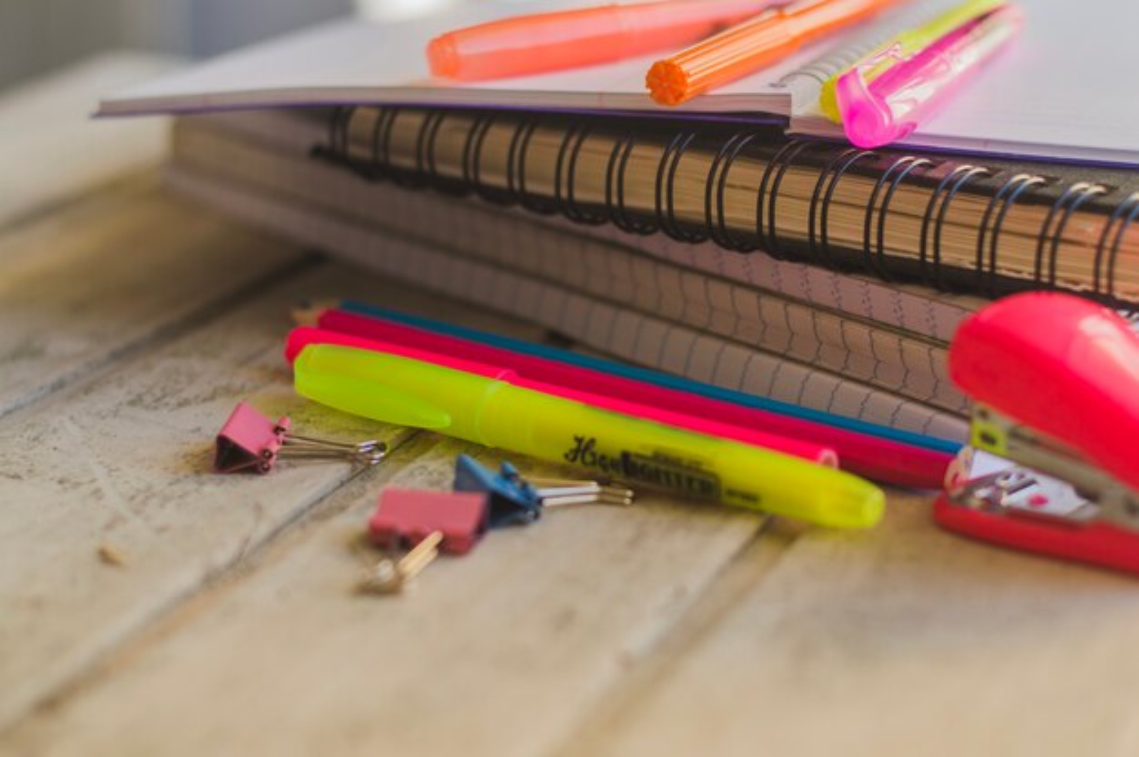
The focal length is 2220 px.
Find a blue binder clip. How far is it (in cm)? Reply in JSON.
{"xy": [499, 492], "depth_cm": 43.3}
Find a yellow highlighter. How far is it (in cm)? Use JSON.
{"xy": [583, 437], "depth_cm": 44.9}
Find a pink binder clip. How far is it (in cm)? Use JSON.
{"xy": [279, 443], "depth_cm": 46.1}
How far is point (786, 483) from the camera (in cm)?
43.0
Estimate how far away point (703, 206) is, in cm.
48.1
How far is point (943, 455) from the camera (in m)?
0.44
